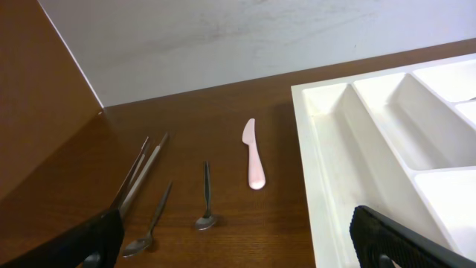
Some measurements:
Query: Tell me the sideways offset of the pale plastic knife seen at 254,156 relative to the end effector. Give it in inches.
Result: Right 0.9 in.
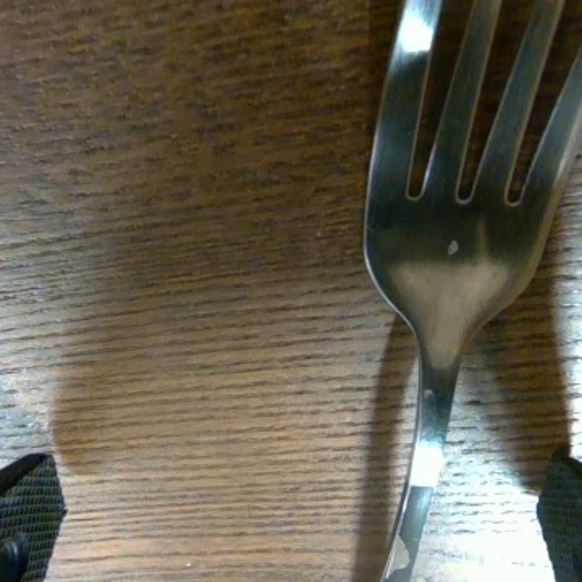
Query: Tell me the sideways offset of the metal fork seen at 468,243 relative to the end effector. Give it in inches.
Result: Right 0.9 in.
